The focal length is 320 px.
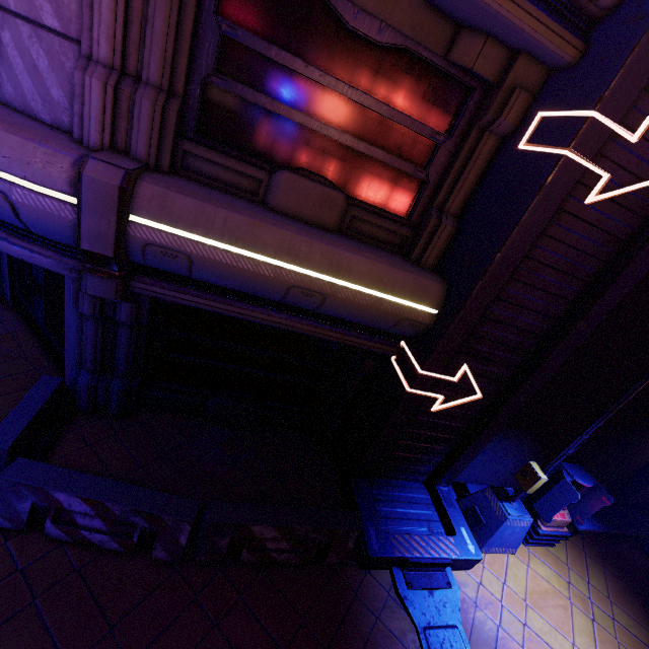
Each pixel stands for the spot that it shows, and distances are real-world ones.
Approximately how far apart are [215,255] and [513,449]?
26.0ft

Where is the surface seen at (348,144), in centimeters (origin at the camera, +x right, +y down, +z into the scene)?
(35, -268, 483)

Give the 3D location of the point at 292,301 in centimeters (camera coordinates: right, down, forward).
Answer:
(-49, -35, 494)

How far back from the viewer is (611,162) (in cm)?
418

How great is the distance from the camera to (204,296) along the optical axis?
4922 mm

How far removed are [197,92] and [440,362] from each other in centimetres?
520

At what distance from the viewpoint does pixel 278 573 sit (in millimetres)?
5133

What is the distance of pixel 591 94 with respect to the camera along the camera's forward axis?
3678 mm

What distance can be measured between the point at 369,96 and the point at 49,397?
6.70 m

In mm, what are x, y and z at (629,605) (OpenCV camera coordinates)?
(6669, 6158, 7102)

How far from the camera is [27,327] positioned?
730 centimetres

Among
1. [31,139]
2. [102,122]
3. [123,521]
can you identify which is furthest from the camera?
[123,521]

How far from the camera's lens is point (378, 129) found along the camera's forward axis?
4.84m

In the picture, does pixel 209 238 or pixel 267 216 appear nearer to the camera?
pixel 209 238

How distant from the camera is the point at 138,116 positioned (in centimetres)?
388

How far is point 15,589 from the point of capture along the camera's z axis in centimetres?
396

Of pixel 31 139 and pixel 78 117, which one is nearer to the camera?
pixel 31 139

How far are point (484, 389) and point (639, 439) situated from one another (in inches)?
227

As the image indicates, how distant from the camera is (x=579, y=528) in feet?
24.7

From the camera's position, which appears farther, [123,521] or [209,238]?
[123,521]

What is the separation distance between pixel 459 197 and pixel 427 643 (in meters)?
6.97

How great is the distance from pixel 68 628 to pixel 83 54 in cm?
671

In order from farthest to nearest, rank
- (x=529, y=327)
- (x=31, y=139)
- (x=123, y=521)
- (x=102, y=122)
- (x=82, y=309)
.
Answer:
(x=529, y=327), (x=82, y=309), (x=123, y=521), (x=102, y=122), (x=31, y=139)
